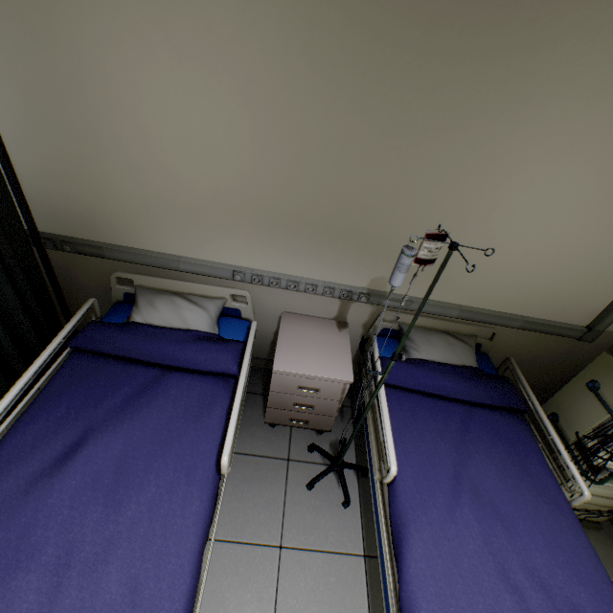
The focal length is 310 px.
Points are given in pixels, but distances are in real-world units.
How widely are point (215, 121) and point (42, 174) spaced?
1.11 m

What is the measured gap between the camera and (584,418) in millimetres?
1771

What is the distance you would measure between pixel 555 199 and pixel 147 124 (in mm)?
2296

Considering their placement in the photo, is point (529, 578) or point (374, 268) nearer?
point (529, 578)

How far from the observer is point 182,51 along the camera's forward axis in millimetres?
1423

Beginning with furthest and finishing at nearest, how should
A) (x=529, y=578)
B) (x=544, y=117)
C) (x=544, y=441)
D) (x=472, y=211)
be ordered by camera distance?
(x=544, y=441), (x=472, y=211), (x=544, y=117), (x=529, y=578)

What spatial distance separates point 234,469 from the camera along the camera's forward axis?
2.05 meters

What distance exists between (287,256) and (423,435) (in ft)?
4.52

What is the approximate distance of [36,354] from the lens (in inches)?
82.7

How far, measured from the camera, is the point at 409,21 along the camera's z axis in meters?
1.33

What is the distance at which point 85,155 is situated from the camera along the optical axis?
172 centimetres

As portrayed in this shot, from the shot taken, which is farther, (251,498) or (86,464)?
(251,498)

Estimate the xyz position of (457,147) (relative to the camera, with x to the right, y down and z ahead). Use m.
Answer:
(0.80, -0.84, 1.62)

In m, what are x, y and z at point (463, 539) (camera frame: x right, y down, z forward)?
(0.72, 1.07, 1.40)

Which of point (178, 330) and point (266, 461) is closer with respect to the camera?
point (178, 330)

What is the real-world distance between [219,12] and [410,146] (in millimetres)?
1063

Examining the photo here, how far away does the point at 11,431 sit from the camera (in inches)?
55.6

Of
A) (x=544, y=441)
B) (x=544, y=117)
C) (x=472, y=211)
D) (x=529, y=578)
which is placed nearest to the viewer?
(x=529, y=578)

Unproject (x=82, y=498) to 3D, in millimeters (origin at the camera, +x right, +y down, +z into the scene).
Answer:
(-926, 795, 1269)

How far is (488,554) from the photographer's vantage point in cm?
138

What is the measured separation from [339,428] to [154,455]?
141 centimetres

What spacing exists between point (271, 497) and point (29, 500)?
123cm

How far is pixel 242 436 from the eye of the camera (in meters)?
2.24
